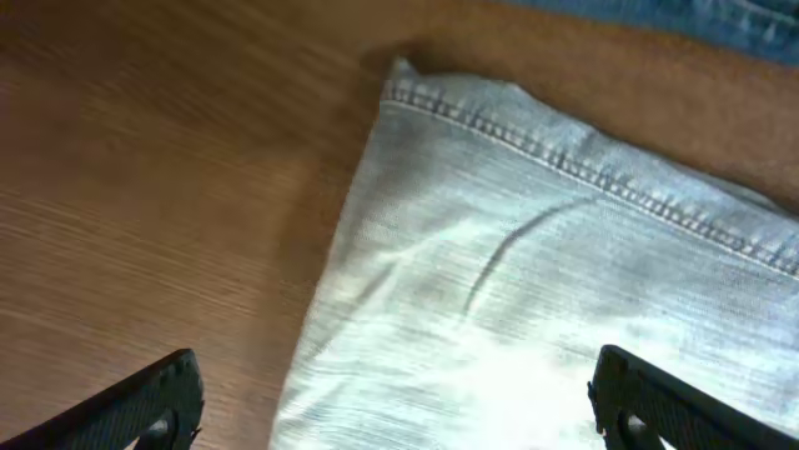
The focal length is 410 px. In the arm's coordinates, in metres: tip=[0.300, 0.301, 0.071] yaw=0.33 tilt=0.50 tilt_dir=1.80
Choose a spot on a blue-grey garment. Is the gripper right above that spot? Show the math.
Blue-grey garment: at (537, 245)
Spot straight below the gripper: (388, 314)
Gap right in the image ~ 0.065 m
Gap up in the image ~ 0.030 m
Image right, in the arm's axes = (cos(yaw), sin(yaw)) = (cos(0.33), sin(0.33)) = (0.946, 0.324)
Image up, in the arm's axes = (-sin(yaw), cos(yaw)) = (-0.324, 0.946)
Move = gap right * image right + gap up * image up = 0.065 * (0.946, 0.324) + 0.030 * (-0.324, 0.946) = (0.052, 0.049) m
Goal = tip + move = (0.300, 0.301) + (0.052, 0.049) = (0.352, 0.350) m
Distance to move = sqrt(0.052**2 + 0.049**2) = 0.071 m
Lined up (within 0.02 m)? 0.071 >= 0.02, so no
